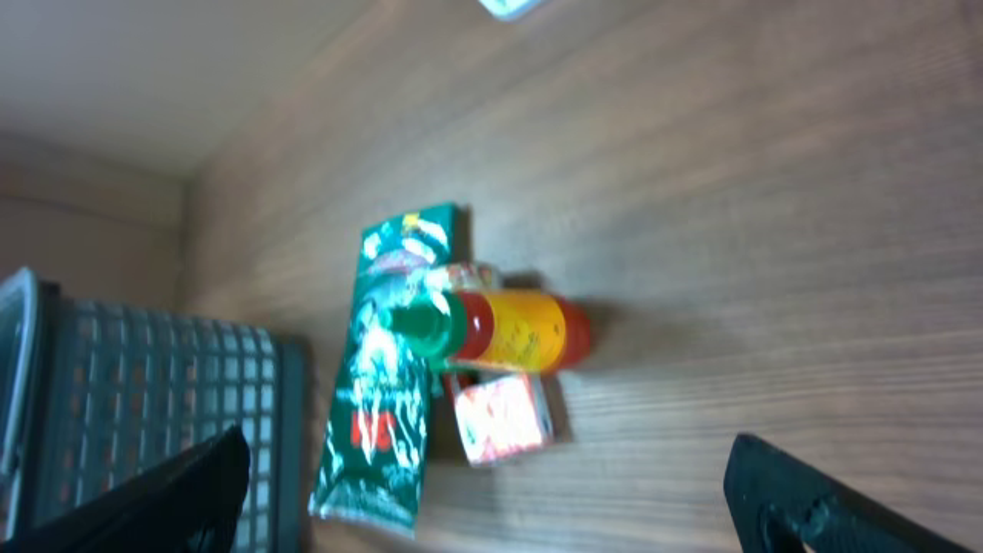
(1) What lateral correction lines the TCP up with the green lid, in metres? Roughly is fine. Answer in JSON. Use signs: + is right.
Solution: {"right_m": -0.03}
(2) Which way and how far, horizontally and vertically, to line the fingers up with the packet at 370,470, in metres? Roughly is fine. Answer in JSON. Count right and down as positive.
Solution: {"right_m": -0.10, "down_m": 0.27}
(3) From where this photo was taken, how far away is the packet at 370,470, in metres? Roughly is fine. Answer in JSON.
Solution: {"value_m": 0.44}
